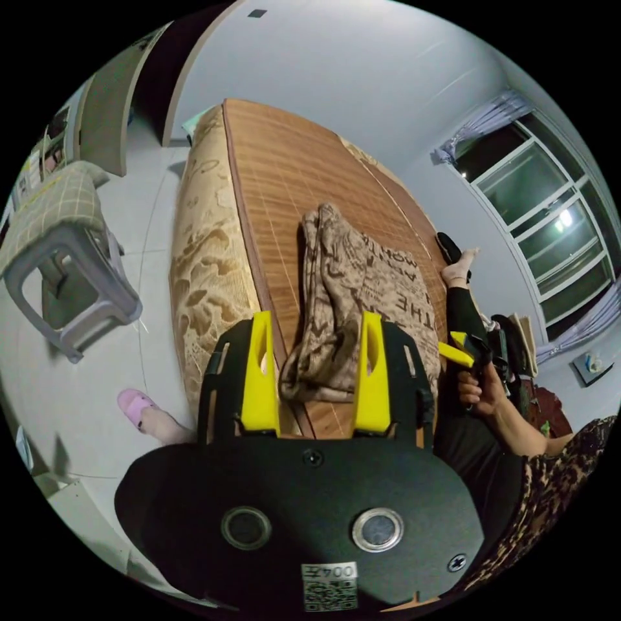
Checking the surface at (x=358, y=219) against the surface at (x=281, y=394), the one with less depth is the surface at (x=281, y=394).
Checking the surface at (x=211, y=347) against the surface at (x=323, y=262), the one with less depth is the surface at (x=211, y=347).
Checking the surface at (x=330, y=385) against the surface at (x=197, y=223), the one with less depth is the surface at (x=330, y=385).
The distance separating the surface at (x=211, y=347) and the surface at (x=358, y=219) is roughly 50.9 centimetres.
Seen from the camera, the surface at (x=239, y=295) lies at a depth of 21.6 centimetres.
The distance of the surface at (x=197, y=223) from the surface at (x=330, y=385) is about 31.3 centimetres.
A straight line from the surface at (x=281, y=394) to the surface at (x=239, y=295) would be 12.9 centimetres long.
